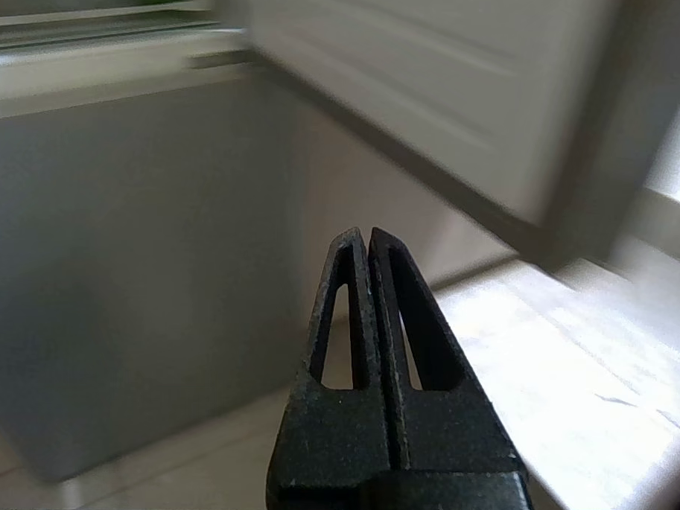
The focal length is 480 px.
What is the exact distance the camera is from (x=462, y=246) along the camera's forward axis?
4.536 ft

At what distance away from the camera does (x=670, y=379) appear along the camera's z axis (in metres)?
1.241

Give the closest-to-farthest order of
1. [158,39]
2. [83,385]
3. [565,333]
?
[158,39] < [83,385] < [565,333]

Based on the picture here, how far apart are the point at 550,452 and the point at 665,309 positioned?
0.666m

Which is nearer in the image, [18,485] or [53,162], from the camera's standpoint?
[53,162]

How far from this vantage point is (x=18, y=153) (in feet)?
2.102

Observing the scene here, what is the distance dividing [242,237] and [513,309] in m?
0.926

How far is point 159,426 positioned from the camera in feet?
3.505

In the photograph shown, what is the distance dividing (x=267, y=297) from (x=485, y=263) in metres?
0.800

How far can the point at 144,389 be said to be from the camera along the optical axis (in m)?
0.987

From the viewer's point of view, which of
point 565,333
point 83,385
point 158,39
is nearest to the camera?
point 158,39

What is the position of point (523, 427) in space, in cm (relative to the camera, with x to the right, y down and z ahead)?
(43.0, 40.5, 113.6)

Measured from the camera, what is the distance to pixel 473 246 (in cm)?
141.8

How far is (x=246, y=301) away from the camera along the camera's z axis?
98.6 cm

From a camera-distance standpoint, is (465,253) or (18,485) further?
(465,253)

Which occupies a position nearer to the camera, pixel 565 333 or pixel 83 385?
pixel 83 385

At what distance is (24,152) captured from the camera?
64.1cm

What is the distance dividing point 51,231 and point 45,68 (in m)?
0.244

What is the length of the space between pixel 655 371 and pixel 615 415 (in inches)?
8.00

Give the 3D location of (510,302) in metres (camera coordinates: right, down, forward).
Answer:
(0.517, 0.145, 1.481)

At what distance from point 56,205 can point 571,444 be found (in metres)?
1.144

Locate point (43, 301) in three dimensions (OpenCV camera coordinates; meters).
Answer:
(-0.499, 0.079, 0.794)

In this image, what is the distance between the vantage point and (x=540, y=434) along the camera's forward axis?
112.1 centimetres
